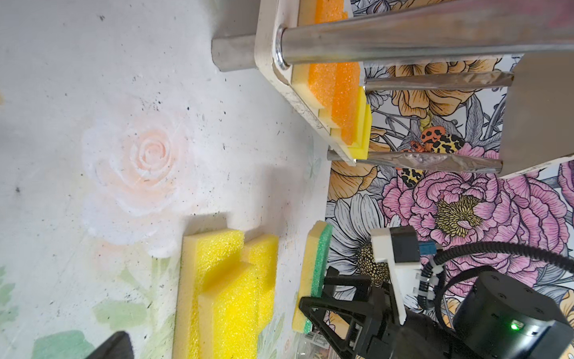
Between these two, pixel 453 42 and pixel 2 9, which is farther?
pixel 453 42

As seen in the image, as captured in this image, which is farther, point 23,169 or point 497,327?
point 497,327

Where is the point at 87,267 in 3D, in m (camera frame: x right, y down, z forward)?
(-0.119, 0.049, 0.148)

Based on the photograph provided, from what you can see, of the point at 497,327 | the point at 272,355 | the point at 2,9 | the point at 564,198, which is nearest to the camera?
the point at 2,9

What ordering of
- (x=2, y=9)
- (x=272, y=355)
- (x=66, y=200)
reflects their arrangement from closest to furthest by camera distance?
(x=2, y=9) → (x=66, y=200) → (x=272, y=355)

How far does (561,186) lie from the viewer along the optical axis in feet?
2.009

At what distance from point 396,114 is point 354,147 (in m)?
0.315

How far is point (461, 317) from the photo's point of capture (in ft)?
0.907

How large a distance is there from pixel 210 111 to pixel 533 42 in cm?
22.0

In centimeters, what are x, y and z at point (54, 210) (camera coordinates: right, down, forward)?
(-12.2, 1.5, 13.1)

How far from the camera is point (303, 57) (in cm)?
21.2

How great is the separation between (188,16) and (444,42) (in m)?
0.180

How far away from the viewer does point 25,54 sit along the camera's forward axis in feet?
0.385

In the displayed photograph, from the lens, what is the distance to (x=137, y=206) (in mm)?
178

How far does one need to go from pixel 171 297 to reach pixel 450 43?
0.859 feet

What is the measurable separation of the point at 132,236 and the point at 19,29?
0.387 ft

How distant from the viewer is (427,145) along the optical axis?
2.351 ft

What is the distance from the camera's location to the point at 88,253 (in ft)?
0.487

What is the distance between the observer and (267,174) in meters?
0.366

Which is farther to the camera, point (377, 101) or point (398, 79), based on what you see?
point (377, 101)

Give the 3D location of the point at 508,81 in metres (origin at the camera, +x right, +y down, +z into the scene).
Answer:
(0.432, -0.177, 0.576)

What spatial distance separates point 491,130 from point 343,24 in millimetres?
639

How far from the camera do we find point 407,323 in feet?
0.965
